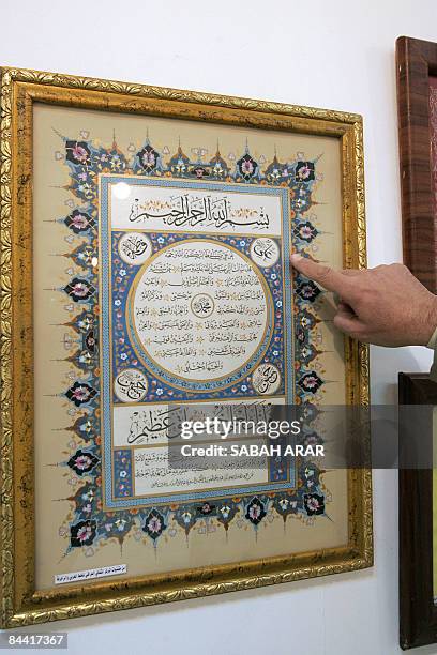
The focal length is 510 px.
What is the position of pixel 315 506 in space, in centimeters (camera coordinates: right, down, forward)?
(15, 28, 78)

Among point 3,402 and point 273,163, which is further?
point 273,163

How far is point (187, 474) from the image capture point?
0.73m

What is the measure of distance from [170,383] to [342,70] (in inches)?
23.1

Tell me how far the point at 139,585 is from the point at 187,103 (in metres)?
0.69

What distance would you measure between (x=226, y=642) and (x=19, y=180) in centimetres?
72

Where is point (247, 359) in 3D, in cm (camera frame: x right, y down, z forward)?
(4, 5, 76)

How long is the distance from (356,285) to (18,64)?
559 mm

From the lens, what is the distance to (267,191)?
774mm

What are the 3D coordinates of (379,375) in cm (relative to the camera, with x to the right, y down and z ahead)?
(27, 8, 84)

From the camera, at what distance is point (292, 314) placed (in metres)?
0.78

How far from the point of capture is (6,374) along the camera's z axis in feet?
2.11

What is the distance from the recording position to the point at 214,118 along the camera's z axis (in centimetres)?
75

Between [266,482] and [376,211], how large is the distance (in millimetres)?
474

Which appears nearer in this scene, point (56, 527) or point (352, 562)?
point (56, 527)

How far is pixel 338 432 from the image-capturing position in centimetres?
80

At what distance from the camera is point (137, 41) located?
74 centimetres

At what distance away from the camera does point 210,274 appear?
0.75 m

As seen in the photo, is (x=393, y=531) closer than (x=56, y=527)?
No

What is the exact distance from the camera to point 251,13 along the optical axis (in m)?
0.79

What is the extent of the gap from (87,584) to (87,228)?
0.48 metres
